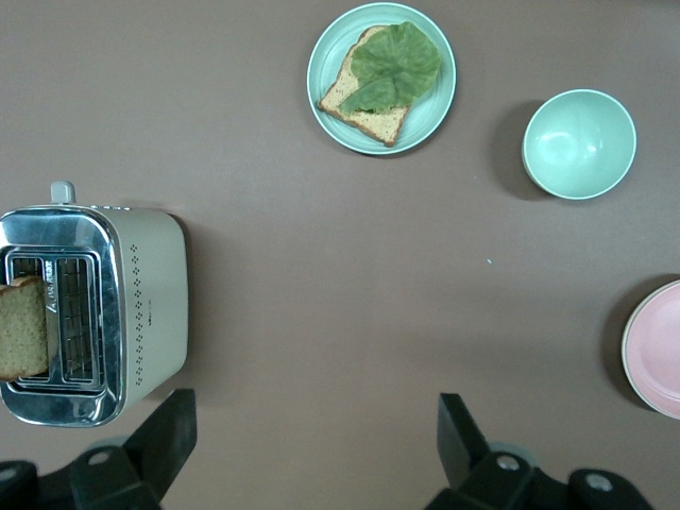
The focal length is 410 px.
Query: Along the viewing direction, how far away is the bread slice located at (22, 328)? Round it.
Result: approximately 0.44 metres
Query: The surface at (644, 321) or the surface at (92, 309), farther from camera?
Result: the surface at (644, 321)
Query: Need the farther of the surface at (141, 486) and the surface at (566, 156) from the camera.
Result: the surface at (566, 156)
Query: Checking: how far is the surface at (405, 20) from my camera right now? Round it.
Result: approximately 0.55 metres
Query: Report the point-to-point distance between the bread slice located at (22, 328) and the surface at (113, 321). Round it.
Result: approximately 0.09 metres
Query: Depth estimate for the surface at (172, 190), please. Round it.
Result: approximately 0.61 metres
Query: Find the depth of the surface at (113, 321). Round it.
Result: approximately 0.45 metres
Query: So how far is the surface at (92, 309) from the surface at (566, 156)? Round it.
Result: approximately 0.61 metres
